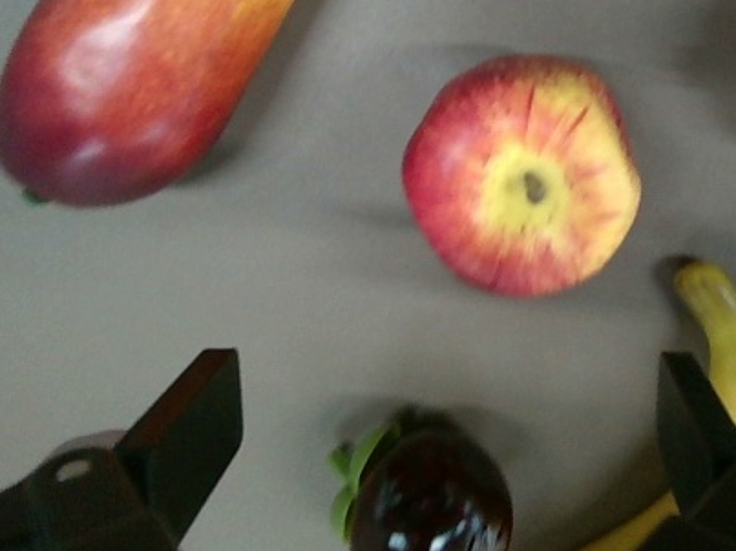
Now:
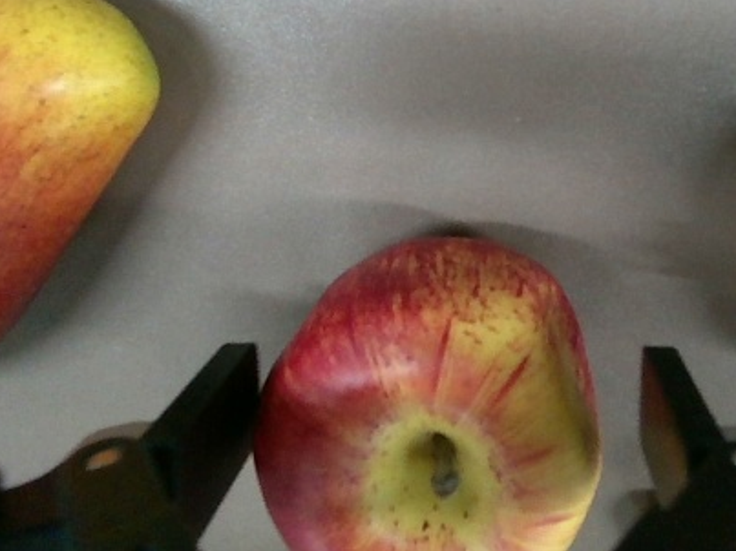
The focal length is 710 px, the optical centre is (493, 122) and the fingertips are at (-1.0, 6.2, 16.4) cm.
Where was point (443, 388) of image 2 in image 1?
[531, 129]
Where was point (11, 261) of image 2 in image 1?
[226, 80]
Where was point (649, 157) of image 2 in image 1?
out of view
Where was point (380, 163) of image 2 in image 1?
[469, 15]
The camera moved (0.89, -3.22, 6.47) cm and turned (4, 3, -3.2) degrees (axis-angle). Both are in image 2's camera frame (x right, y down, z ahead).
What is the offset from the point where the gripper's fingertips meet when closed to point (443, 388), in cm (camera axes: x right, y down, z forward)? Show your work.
Same point in image 1: (531, 129)
Lens distortion: small
Corrected for the turn = (531, 129) rotated by (-4, -3, 3.2) degrees = (492, 180)
Disparity in y = 180 − 388 = -208 px
Pixels from centre = 180 − 122 = 58 px
Depth = (focal length × move down − pixels from centre × move ahead) / disparity = (710 × (-3.22) − 58 × 6.47) / (-208) = (-2286.2 − 375.26) / (-208) = -2661.46 / (-208) = 12.8 cm
Right of the camera = (x − centre x) × depth / focal length = (443 − 493) × 12.8 / 710 = -0.9 cm
Down from the camera = (y − centre y) × depth / focal length = (388 − 122) × 12.8 / 710 = 4.8 cm
From the fingertips = (right, down, depth) − fingertips = (-0.9, 4.8, 12.8) − (-1.0, 6.2, 16.4) = (0.1, -1.4, -3.6) cm
Between the fingers? maybe
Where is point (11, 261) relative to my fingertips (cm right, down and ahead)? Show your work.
Same point in image 1: (226, 80)
Lens distortion: small
Corrected for the turn = (226, 80) rotated by (-4, -3, 3.2) degrees = (185, 113)
Disparity in x = 185 − 11 = 174 px
Pixels from centre = 185 − 493 = -308 px
Depth = (focal length × move right − pixels from centre × move ahead) / disparity = (710 × 0.89 − (-308) × 6.47) / 174 = (631.9 − (-1992.76)) / 174 = 2624.66 / 174 = 15.1 cm
Right of the camera ≈ -10.4 cm
Down from the camera ≈ 3.0 cm
From the fingertips = (right, down, depth) − fingertips = (-10.4, 3.0, 15.1) − (-1.0, 6.2, 16.4) = (-9.4, -3.2, -1.3) cm
Between the fingers? no
